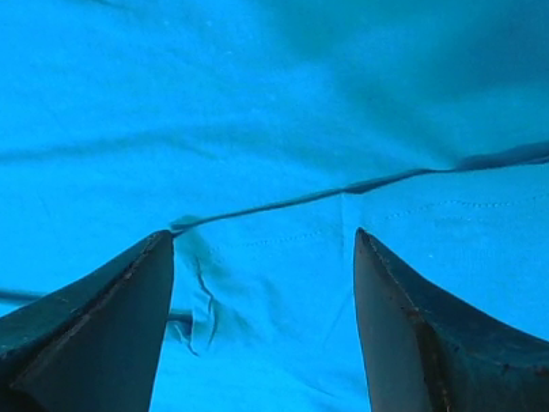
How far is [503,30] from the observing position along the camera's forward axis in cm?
15.5

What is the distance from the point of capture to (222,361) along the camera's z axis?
0.30m

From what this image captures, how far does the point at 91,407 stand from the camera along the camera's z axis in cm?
9.0

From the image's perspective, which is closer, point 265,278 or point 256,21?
point 256,21

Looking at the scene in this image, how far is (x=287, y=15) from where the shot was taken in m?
0.17

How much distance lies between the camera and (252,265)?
245 mm

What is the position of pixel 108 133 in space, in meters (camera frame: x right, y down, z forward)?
(-0.069, -0.030, 0.221)

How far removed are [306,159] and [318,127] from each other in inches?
0.61

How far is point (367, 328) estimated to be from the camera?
0.414ft

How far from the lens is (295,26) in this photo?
172 millimetres

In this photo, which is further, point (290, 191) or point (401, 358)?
point (290, 191)

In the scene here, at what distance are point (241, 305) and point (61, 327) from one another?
0.596 feet

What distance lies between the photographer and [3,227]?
10.96 inches

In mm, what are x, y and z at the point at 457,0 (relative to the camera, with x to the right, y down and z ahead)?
(54, -61, 154)

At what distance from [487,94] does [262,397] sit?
0.21 metres

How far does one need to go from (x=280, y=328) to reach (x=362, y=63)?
0.469 feet

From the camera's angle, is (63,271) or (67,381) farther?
(63,271)
